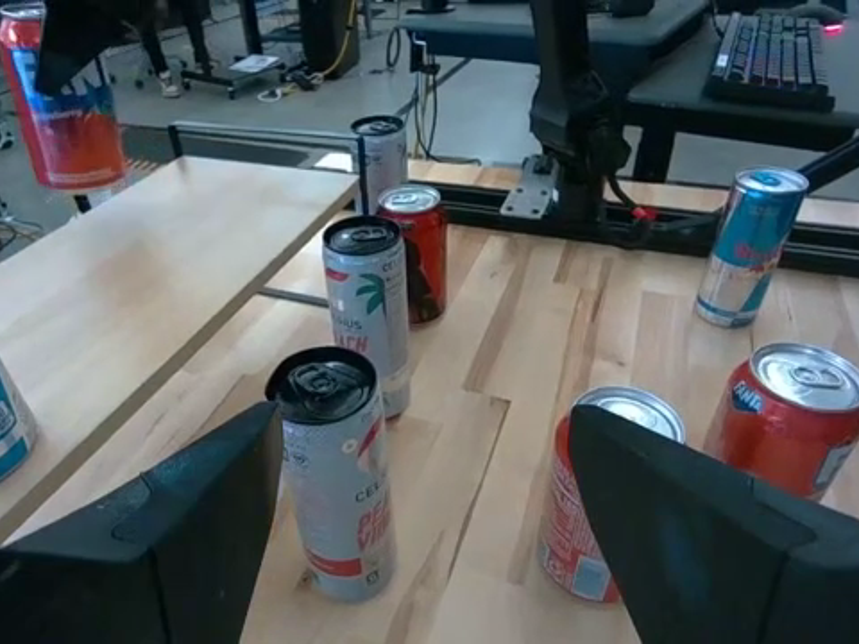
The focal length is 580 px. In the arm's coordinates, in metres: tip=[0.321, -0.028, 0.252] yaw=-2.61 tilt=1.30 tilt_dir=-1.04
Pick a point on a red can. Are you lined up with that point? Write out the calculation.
Red can: at (791, 414)
Spot straight below the gripper: below the picture
Error right in the picture ≈ 0.202 m
Error up in the picture ≈ 0.136 m
Picture right, in the arm's axes = (cos(yaw), sin(yaw)) = (cos(-2.61), sin(-2.61)) = (-0.862, -0.507)
Picture up, in the arm's axes = (-sin(yaw), cos(yaw)) = (0.507, -0.862)
Move = error right · picture right + error up · picture up = 0.202 · (-0.862, -0.507) + 0.136 · (0.507, -0.862) = (-0.105, -0.220) m
Goal = tip + move = (0.321, -0.028) + (-0.105, -0.220) = (0.216, -0.248) m
Distance to move = √((-0.105)² + (-0.220)²) = 0.244 m
Lined up (within 0.02 m)? 0.244 ≥ 0.02, so no
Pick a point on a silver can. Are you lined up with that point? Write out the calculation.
Silver can: at (362, 253)
Spot straight below the gripper: below the picture
Error right in the picture ≈ -0.020 m
Error up in the picture ≈ 0.259 m
Picture right, in the arm's axes = (cos(yaw), sin(yaw)) = (cos(-2.61), sin(-2.61)) = (-0.862, -0.507)
Picture up, in the arm's axes = (-sin(yaw), cos(yaw)) = (0.507, -0.862)
Move = error right · picture right + error up · picture up = -0.020 · (-0.862, -0.507) + 0.259 · (0.507, -0.862) = (0.149, -0.213) m
Goal = tip + move = (0.321, -0.028) + (0.149, -0.213) = (0.470, -0.241) m
Distance to move = √(0.149² + (-0.213)²) = 0.260 m
Lined up (within 0.02 m)? 0.260 ≥ 0.02, so no
